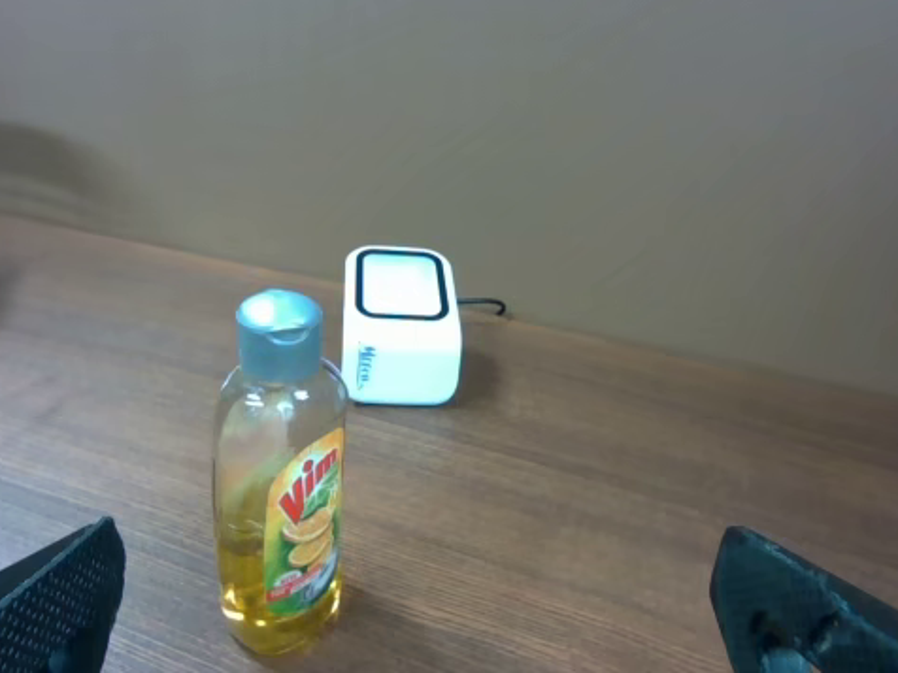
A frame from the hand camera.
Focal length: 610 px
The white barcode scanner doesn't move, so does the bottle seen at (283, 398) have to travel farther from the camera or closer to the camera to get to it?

Farther.

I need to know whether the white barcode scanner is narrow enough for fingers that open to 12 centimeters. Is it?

Yes.

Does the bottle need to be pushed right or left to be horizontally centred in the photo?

Right.

